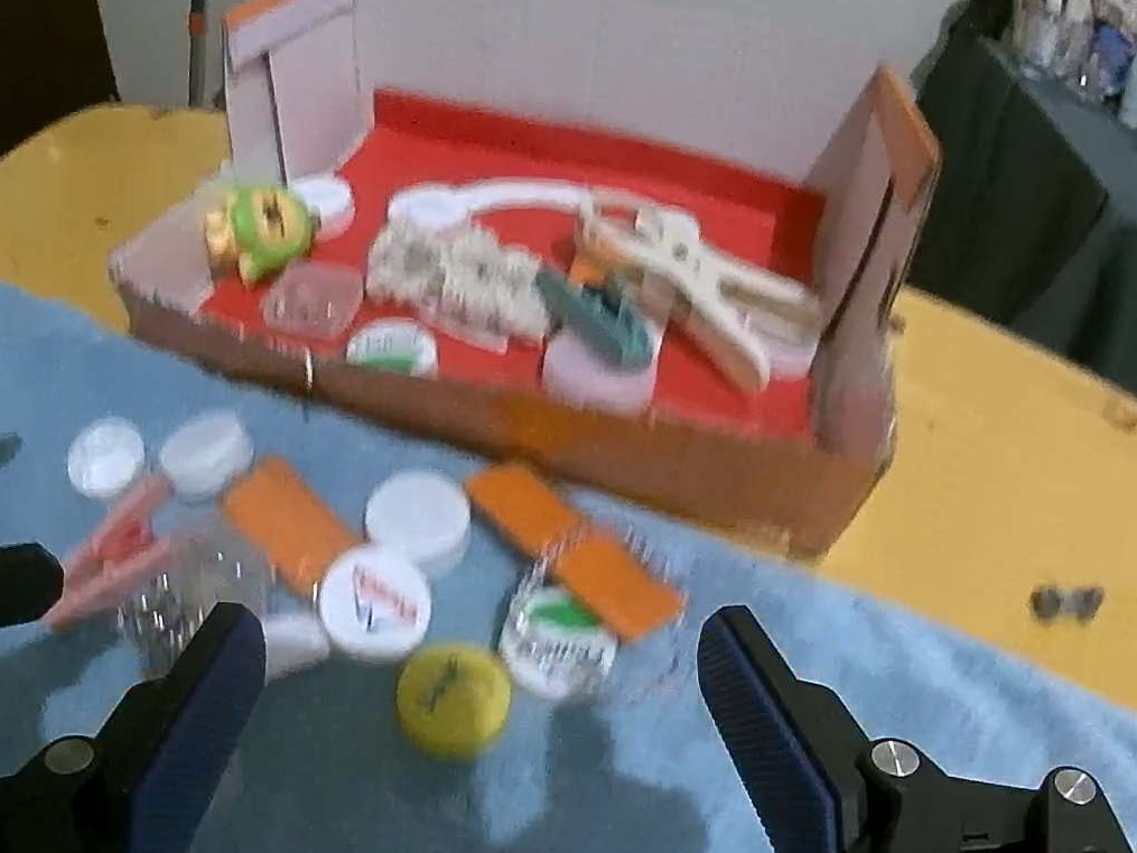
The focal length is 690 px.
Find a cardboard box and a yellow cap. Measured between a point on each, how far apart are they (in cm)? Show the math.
Cardboard box: at (697, 99), depth: about 30.1 cm
Yellow cap: at (455, 691), depth: about 16.6 cm
Difference in the image plane: about 25.6 cm
Depth difference = 30.1 - 16.6 = 13.5 cm
Total distance = sqrt(difference in the image plane^2 + depth difference^2) = sqrt(25.6^2 + 13.5^2) = 28.9 cm
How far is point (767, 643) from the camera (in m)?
0.093
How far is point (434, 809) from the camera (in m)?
0.156
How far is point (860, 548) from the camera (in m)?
0.213
